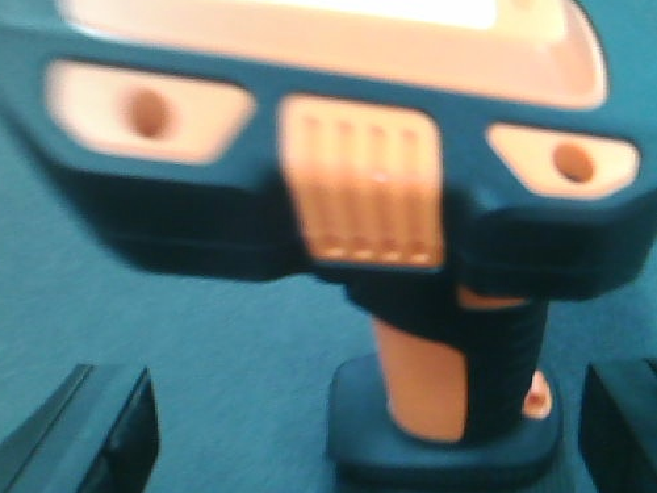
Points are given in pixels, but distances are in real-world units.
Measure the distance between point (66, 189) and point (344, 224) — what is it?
35 millimetres

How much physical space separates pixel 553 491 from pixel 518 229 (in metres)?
0.17

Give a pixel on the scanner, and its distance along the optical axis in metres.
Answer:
(375, 133), 0.088 metres

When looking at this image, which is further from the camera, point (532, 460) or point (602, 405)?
point (532, 460)

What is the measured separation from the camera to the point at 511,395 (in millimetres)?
179

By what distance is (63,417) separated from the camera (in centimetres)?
9.2

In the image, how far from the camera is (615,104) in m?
0.10

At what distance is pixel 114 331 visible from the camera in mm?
286

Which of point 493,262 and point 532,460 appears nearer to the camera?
point 493,262

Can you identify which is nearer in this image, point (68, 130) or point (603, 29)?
point (68, 130)

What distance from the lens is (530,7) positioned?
0.10m

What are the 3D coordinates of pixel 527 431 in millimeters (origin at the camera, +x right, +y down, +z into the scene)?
(62, 57, 202)

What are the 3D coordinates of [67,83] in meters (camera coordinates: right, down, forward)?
(-0.033, -0.021, 0.084)

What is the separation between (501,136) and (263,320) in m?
0.20

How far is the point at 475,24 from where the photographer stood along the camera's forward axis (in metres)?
0.10

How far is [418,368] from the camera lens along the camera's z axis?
0.551 feet

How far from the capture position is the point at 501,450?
0.658 ft

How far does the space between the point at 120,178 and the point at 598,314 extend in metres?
0.22
